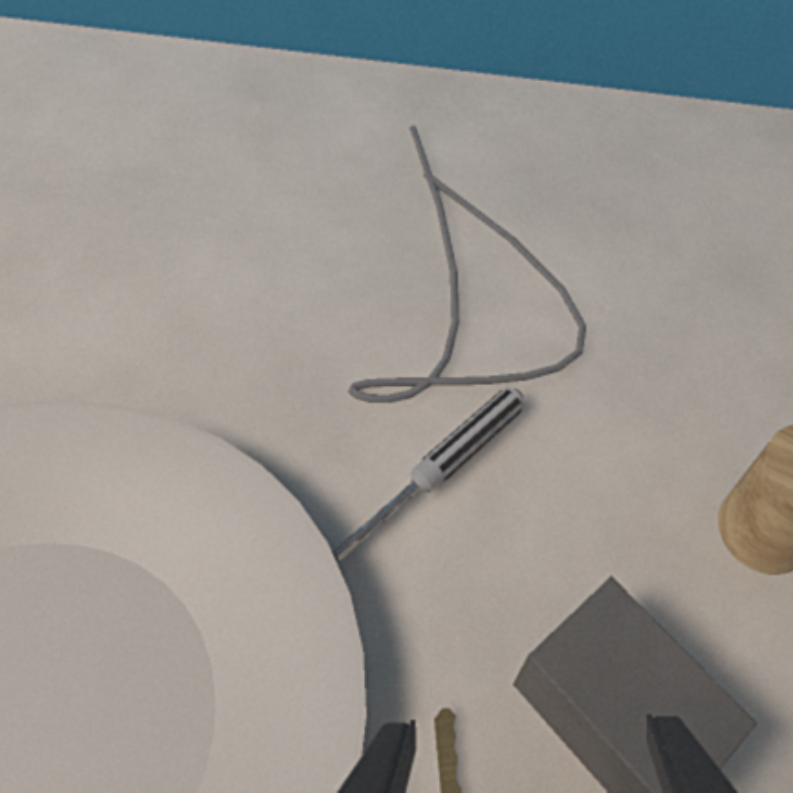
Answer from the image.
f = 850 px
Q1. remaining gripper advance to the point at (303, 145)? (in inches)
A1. 12

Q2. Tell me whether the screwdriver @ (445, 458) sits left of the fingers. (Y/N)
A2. Y.

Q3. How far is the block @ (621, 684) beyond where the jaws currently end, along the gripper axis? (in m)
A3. 0.12

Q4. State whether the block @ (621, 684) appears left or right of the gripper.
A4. right

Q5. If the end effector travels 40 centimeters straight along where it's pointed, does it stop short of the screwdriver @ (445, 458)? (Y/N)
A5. N.

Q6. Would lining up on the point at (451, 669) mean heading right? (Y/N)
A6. N.

